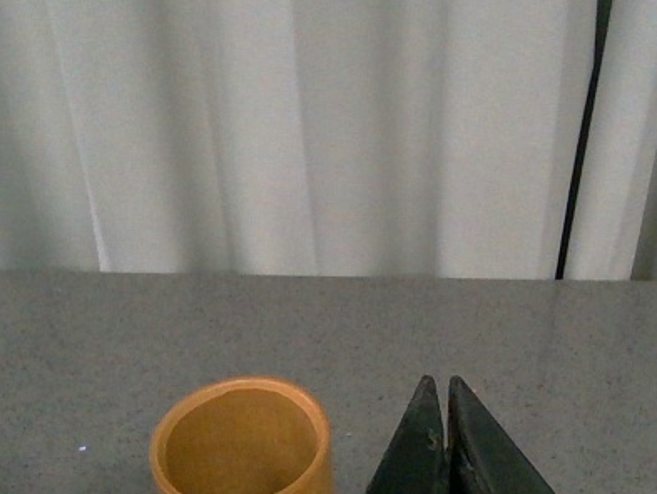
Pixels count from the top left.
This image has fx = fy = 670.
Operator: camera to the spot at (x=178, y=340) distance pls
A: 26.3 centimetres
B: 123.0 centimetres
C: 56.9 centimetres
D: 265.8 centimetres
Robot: C
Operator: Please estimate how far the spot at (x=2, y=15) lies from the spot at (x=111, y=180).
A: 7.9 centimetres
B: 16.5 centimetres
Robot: B
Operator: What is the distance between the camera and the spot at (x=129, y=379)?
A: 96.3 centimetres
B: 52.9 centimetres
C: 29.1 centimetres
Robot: B
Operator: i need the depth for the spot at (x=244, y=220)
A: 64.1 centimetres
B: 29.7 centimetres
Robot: A
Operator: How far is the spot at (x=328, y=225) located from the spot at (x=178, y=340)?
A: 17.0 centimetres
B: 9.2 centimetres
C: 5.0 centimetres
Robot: A
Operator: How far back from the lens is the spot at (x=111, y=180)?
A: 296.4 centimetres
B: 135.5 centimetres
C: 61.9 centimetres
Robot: C
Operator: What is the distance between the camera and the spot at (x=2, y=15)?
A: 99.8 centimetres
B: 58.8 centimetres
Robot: B
